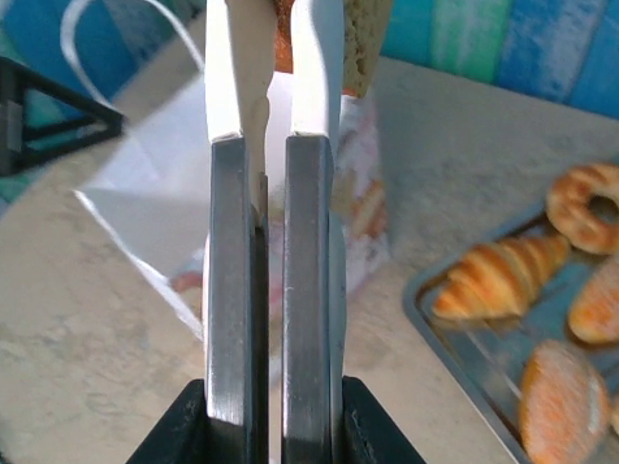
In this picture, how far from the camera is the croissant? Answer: From the look of it, the croissant is 19.8 inches from the camera.
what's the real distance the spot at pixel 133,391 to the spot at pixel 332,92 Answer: The spot at pixel 332,92 lies at a distance from the spot at pixel 133,391 of about 20.9 inches.
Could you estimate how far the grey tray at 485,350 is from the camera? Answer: From the viewpoint of this photo, the grey tray at 485,350 is 20.4 inches away.
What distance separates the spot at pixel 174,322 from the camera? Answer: From the viewpoint of this photo, the spot at pixel 174,322 is 22.8 inches away.
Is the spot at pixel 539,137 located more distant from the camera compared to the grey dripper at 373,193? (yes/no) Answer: The camera can't see the grey dripper from here.
